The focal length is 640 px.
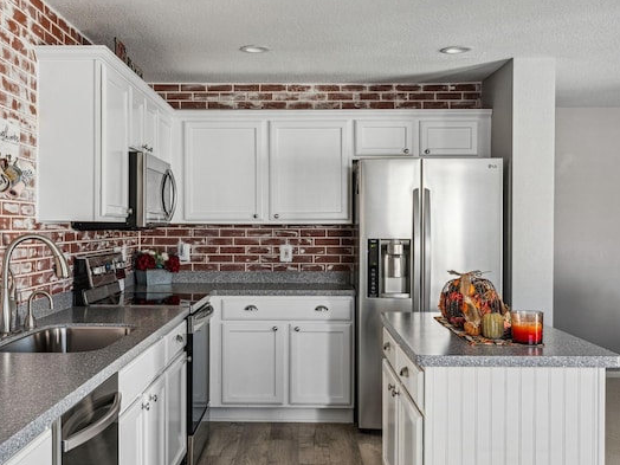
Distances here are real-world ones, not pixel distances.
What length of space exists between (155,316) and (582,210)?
419 cm

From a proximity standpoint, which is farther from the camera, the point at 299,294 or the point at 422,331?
the point at 299,294

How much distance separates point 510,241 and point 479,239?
0.21 metres

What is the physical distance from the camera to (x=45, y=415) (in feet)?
4.70

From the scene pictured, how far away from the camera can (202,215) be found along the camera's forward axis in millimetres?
4468

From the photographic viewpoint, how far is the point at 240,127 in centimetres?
445

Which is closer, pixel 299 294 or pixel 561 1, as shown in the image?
pixel 561 1

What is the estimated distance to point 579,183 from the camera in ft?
18.6

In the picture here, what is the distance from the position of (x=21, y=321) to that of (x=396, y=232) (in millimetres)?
2262

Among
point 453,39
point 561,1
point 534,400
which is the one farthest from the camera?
point 453,39

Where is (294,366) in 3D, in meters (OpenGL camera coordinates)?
(-0.11, -0.88, -4.21)

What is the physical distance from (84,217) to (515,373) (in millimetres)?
1885

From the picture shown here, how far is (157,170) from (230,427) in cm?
178

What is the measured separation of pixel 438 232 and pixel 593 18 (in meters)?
1.44

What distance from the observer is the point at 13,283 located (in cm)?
240

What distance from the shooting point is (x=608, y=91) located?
502 centimetres

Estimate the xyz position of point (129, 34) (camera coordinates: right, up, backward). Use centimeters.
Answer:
(-98, 107, -345)

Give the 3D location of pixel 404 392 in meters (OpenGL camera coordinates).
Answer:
(0.37, -0.63, -2.53)

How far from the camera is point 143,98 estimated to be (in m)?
3.56

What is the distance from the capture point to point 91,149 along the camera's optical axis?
2820 millimetres

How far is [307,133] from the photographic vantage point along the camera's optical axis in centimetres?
445

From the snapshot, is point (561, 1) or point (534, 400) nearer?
point (534, 400)

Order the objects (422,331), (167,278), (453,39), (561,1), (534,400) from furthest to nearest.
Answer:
(167,278), (453,39), (561,1), (422,331), (534,400)
